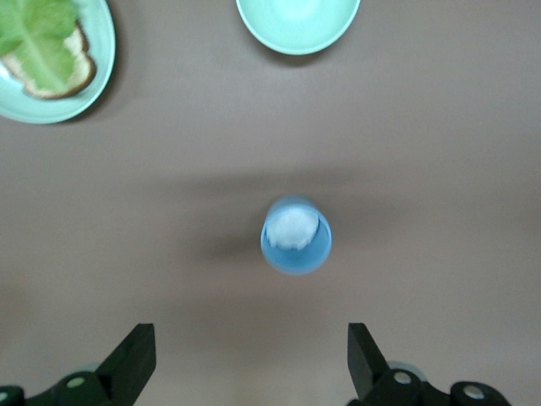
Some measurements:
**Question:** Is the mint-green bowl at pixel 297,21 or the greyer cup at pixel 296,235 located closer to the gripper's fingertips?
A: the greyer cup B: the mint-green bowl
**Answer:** A: the greyer cup

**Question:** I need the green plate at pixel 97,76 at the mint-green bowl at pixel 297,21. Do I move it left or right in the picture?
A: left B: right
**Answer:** B: right

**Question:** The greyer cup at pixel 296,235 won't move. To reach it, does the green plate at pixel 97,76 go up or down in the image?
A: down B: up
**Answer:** A: down

